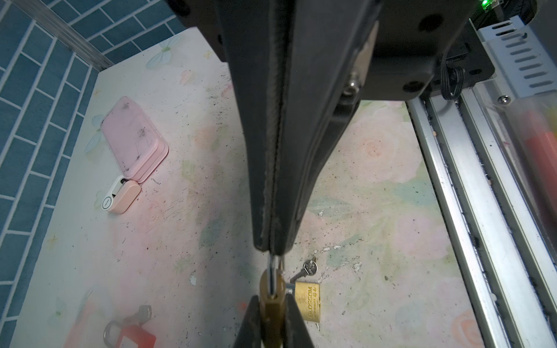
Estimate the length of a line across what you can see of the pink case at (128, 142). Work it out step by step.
Physical size ~ 9.4 cm
Opposite edges: (113, 153), (153, 124)
Size in pixels = sqrt((153 - 113)**2 + (153 - 124)**2) = 49 px
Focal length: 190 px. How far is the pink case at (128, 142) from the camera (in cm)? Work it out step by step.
Distance from the camera = focal length * physical size / size in pixels = 190 * 9.4 / 49 = 36.4 cm
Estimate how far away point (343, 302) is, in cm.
20.7
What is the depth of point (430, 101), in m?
0.237
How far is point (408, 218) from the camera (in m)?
0.210
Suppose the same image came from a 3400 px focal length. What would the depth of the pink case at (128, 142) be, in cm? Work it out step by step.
Distance from the camera = focal length * physical size / size in pixels = 3400 * 9.4 / 49 = 652.2 cm
